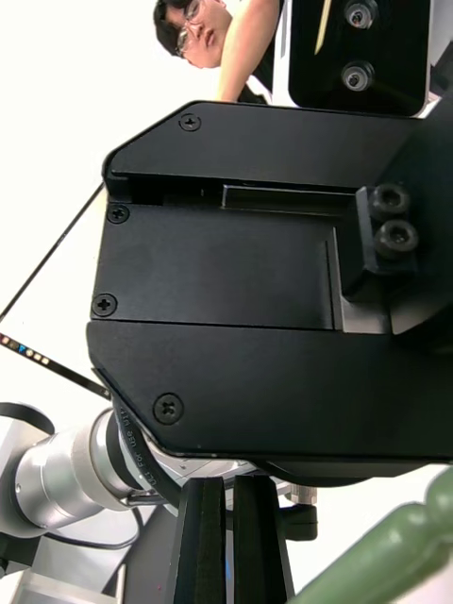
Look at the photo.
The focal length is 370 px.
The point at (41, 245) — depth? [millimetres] 2150
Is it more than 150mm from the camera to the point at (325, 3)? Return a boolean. false
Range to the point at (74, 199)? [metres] 2.168
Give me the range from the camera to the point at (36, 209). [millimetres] 2126
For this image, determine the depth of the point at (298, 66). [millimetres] 107
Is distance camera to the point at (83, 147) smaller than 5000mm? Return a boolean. true
